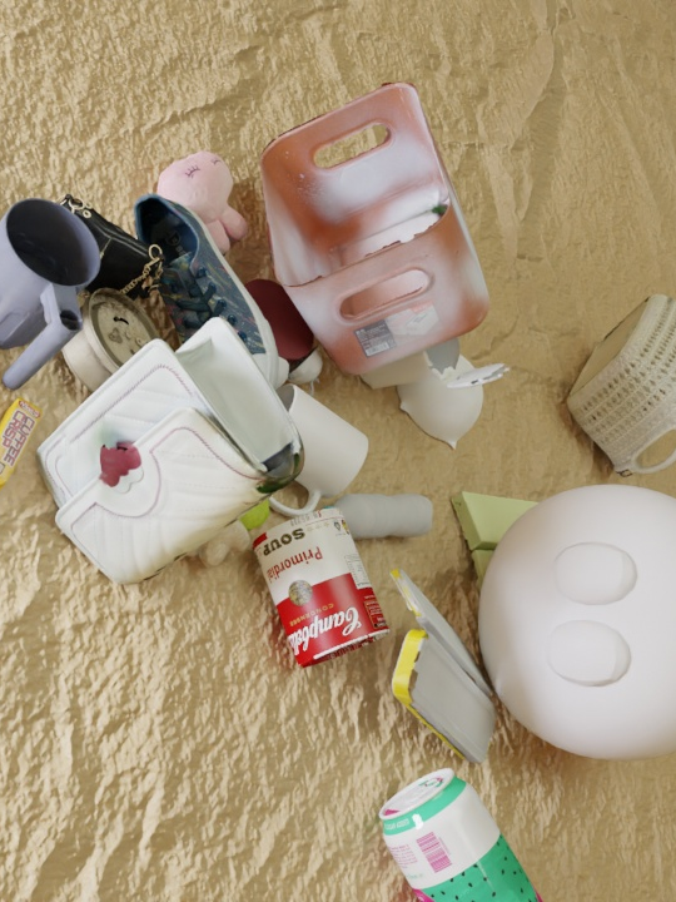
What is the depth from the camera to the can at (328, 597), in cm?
100.7
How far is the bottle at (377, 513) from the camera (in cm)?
113.0
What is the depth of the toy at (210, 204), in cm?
117.7
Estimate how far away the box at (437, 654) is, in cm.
104.5
